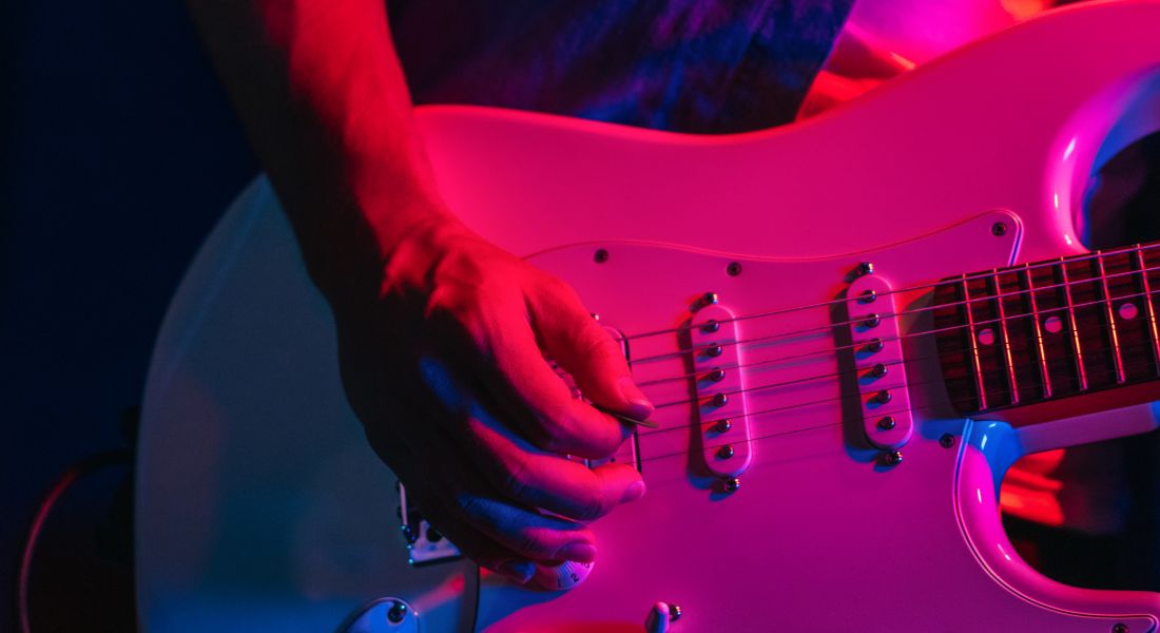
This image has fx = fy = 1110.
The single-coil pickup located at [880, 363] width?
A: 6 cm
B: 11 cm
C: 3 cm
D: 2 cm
D
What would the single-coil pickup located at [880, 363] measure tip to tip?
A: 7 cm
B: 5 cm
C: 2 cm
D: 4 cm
A
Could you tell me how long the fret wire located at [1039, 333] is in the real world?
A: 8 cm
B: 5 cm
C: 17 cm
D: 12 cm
B
